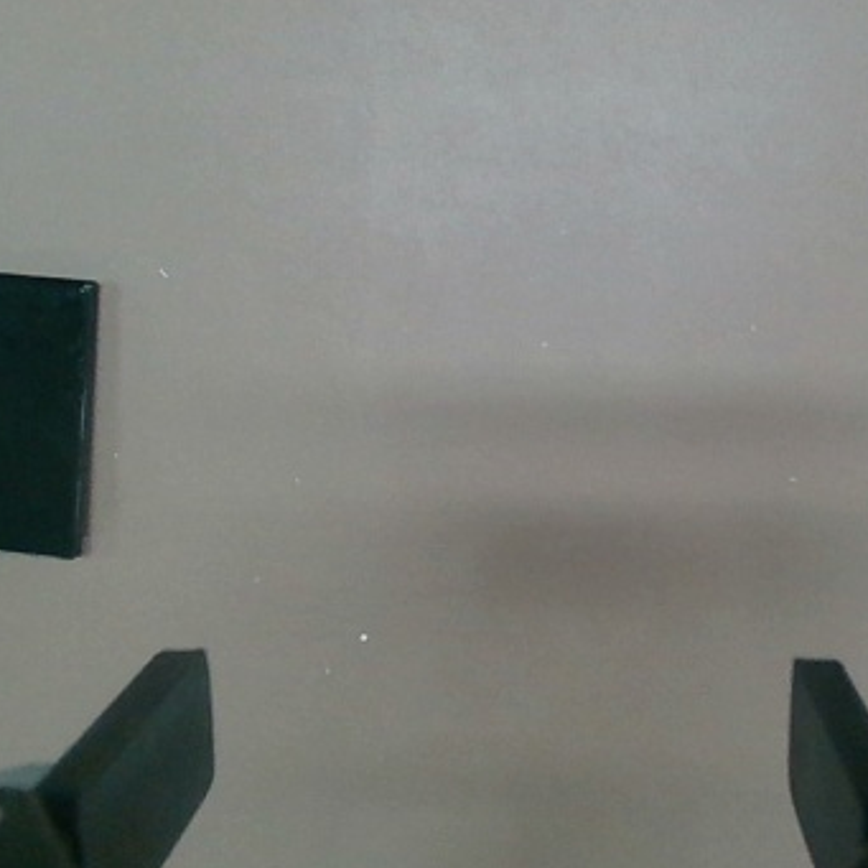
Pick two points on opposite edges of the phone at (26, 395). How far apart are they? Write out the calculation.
Real size ≈ 15.5 cm
Endpoints: (19, 551), (32, 277)
Size in the image = √((32 − 19)² + (551 − 277)²) = 274 px
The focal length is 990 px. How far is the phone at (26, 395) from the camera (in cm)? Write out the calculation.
Depth = focal length × real size / size in the image = 990 × 15.5 / 274 = 56.0 cm
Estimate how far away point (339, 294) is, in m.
0.543
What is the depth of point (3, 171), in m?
0.541
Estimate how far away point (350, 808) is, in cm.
57.0
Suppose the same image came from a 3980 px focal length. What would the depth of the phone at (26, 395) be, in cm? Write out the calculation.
Depth = focal length × real size / size in the image = 3980 × 15.5 / 274 = 225.1 cm
